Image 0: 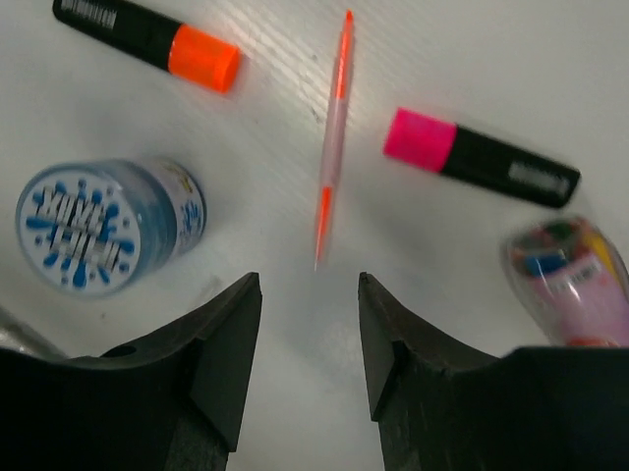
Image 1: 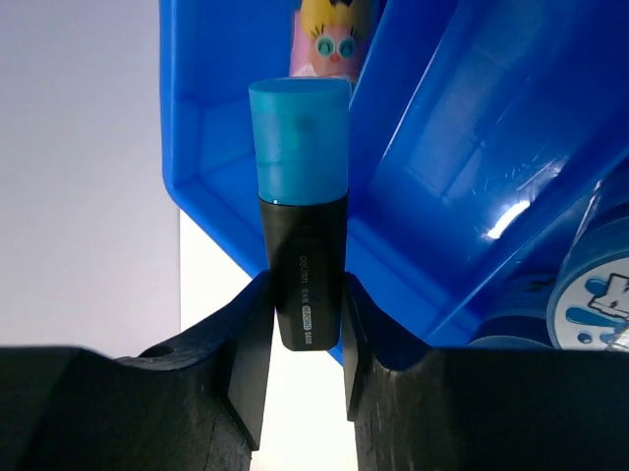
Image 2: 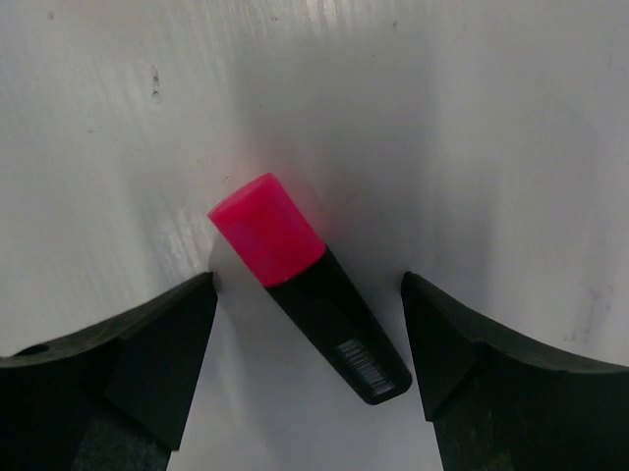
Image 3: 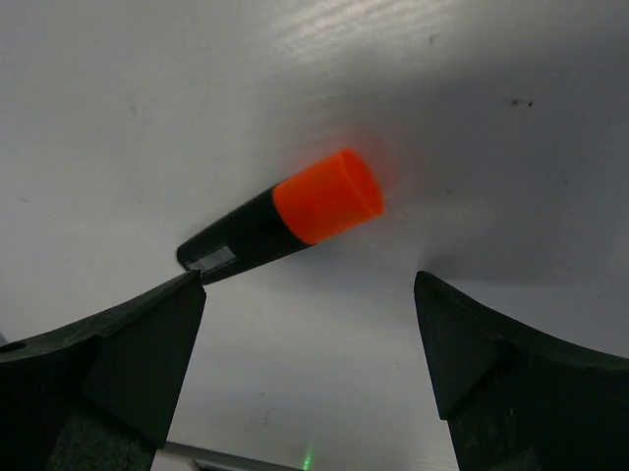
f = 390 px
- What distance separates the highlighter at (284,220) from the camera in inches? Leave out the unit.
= 5.6
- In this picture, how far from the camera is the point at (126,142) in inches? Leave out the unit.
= 6.6
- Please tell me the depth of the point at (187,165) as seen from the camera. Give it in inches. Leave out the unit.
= 6.4
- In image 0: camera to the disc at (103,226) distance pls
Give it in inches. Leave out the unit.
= 6.7
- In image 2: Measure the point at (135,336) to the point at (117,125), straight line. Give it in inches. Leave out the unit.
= 3.0
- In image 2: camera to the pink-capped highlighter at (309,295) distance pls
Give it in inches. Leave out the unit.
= 5.3
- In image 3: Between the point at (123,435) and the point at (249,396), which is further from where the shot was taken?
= point at (249,396)
